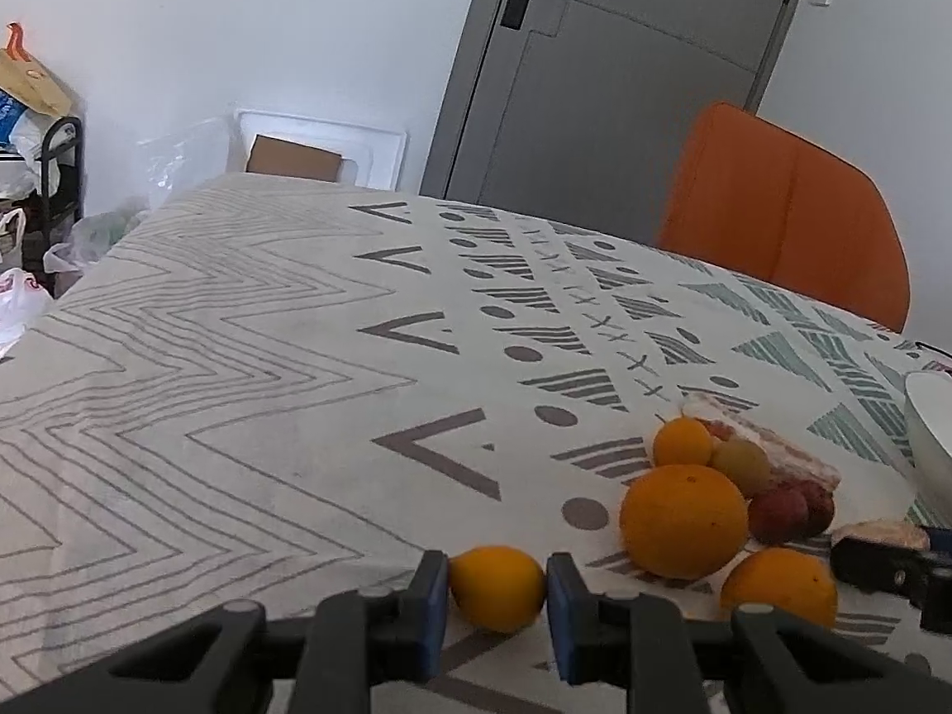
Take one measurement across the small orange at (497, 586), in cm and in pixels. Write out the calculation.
Physical size ≈ 2.1 cm
Edge pixels: (497, 545), (497, 634)
Size in pixels = 634 - 545 = 89 px
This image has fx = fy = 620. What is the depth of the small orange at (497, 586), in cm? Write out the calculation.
Distance = focal length · physical size / size in pixels = 620 · 2.1 / 89 = 14.6 cm
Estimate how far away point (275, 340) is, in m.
0.243
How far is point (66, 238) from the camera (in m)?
1.316
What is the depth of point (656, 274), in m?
0.447
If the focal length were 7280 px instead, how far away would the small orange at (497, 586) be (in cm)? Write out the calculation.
Distance = focal length · physical size / size in pixels = 7280 · 2.1 / 89 = 171.8 cm
